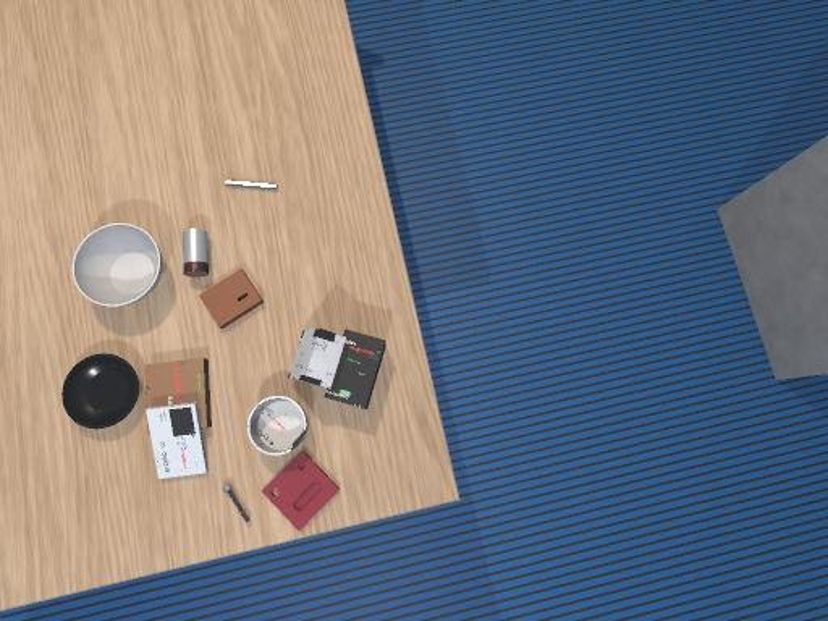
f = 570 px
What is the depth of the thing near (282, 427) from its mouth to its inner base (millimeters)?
35 millimeters
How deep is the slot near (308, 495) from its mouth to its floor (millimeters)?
7 millimeters
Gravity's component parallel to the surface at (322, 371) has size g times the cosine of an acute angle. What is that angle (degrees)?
63 degrees
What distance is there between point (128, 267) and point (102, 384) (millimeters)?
164 millimeters
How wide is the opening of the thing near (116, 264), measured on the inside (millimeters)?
110 millimeters
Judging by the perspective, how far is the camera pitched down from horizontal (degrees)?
79 degrees
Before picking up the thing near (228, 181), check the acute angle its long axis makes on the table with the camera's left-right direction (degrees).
5 degrees
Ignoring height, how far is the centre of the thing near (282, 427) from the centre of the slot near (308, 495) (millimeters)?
99 millimeters
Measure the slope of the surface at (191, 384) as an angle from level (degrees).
0 degrees
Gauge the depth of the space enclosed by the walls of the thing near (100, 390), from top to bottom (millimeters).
20 millimeters
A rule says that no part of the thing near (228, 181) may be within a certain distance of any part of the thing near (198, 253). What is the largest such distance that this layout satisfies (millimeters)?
78 millimeters
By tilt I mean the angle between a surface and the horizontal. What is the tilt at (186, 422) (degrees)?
20 degrees
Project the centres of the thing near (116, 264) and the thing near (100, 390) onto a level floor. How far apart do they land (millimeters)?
166 millimeters
